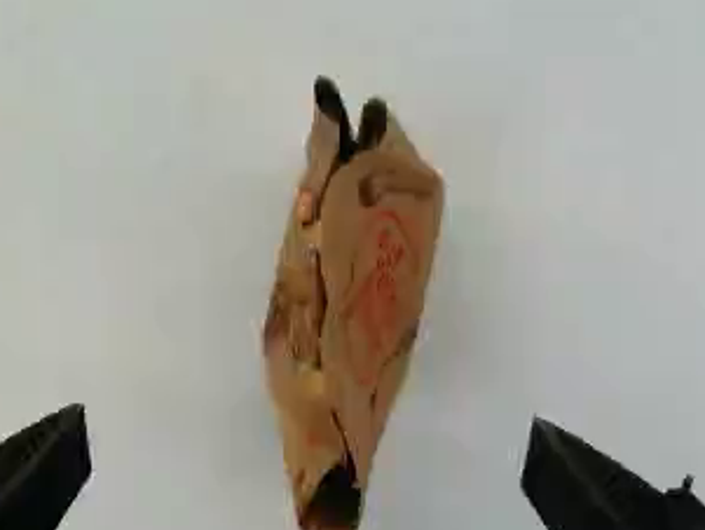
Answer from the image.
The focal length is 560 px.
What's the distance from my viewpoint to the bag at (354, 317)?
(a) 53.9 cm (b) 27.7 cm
a
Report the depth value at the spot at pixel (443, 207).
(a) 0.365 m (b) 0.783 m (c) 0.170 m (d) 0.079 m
b
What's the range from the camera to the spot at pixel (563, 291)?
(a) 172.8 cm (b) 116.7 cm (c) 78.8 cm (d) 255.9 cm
c
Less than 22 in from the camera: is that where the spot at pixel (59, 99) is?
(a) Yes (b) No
b
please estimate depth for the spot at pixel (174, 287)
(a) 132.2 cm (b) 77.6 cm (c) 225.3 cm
b
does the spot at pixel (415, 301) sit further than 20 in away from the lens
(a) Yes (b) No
a
